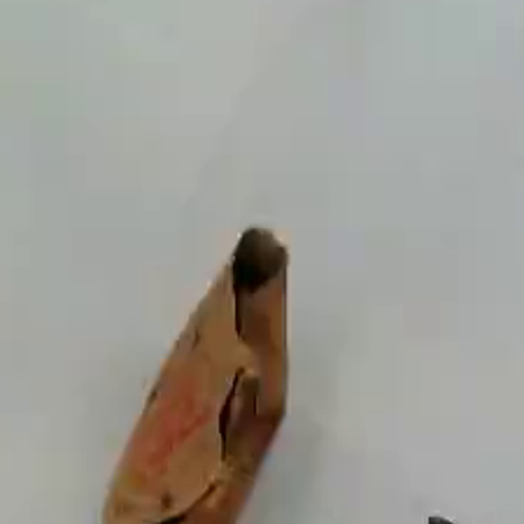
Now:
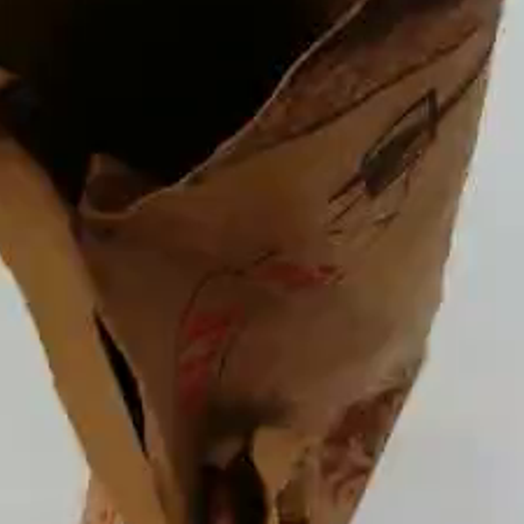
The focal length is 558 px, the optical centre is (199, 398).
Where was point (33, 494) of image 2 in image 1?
[79, 359]
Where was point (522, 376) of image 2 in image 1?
out of view
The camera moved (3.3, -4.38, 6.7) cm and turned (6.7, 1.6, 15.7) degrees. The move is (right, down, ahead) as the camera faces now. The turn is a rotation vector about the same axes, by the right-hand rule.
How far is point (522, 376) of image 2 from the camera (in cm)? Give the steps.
Match in image 1: out of view, so can't triangulate
Depth by eye ≈ 84.9 cm
